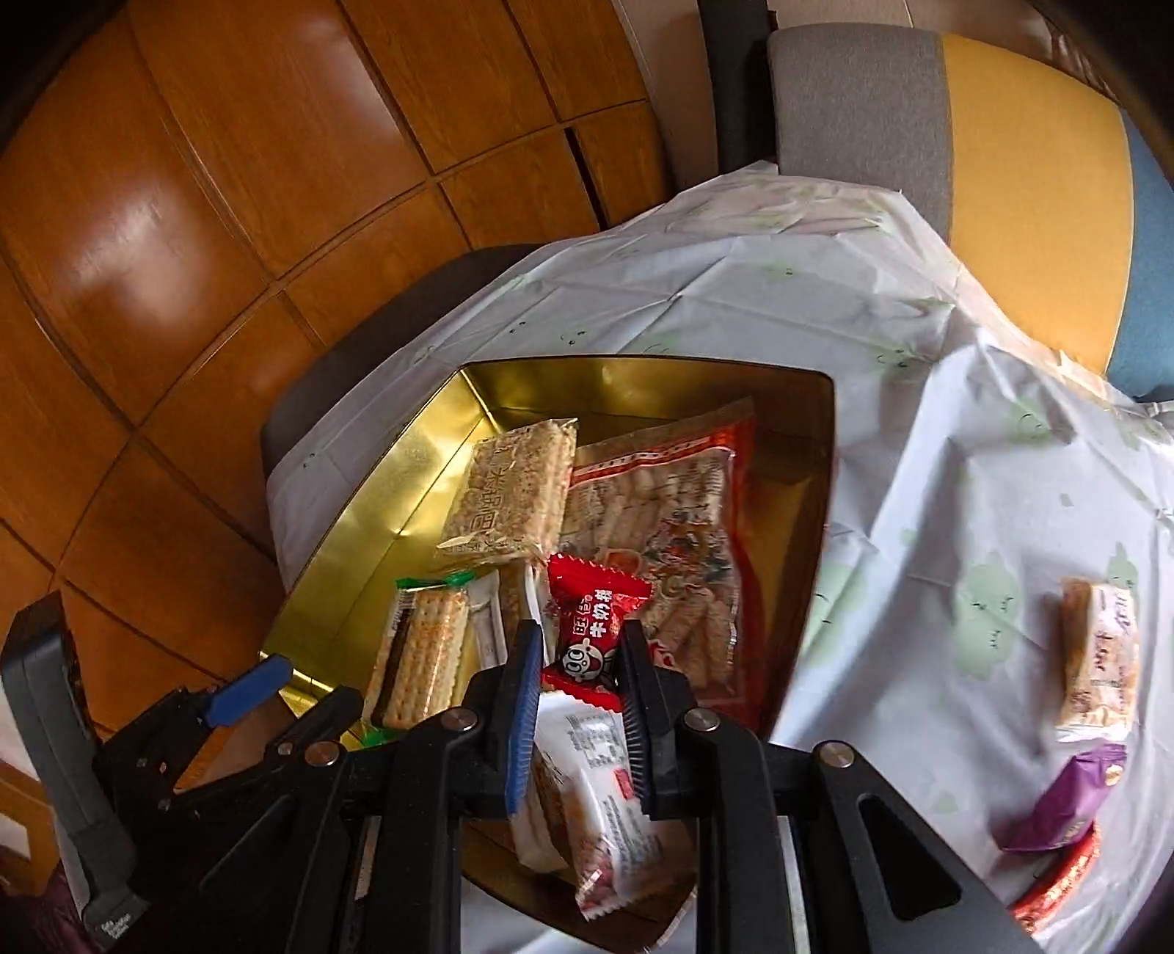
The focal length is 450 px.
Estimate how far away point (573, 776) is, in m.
0.143
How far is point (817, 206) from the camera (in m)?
0.463
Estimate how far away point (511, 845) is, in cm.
16.5
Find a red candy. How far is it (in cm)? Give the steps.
Pixel: (593, 594)
Edges: (569, 693), (602, 566)
Size in pixels = sqrt((602 - 569)^2 + (693 - 566)^2) = 131 px
Physical size: about 3.5 cm
Depth = focal length * physical size / size in pixels = 450 * 3.5 / 131 = 12.0 cm
